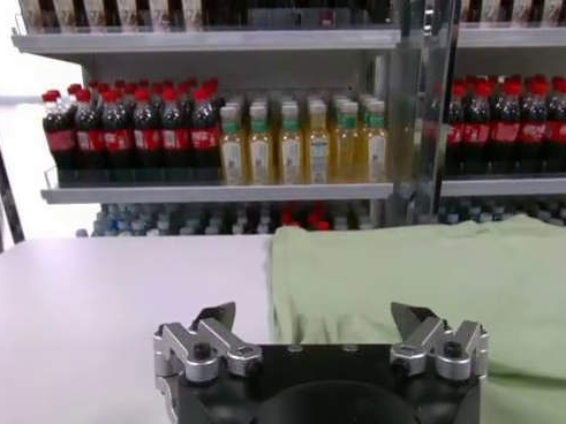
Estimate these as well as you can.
Q1. Tell me how far into the scene the spot at (165, 294) sits, measured from the camera.
Options: 0.37 meters | 0.08 meters | 0.22 meters | 0.13 meters
A1. 0.37 meters

Q2. Report the depth value at the spot at (365, 247).
Options: 0.30 meters | 0.46 meters | 0.13 meters | 0.19 meters
A2. 0.46 meters

Q3. I need to know which of the spot at (315, 81) and the spot at (283, 111) is farther from the camera.
Options: the spot at (315, 81) | the spot at (283, 111)
A3. the spot at (315, 81)

Q4. How far off is the spot at (55, 380) from the spot at (315, 81)?
Options: 4.77 meters | 1.11 meters | 2.30 meters | 0.53 meters
A4. 1.11 meters

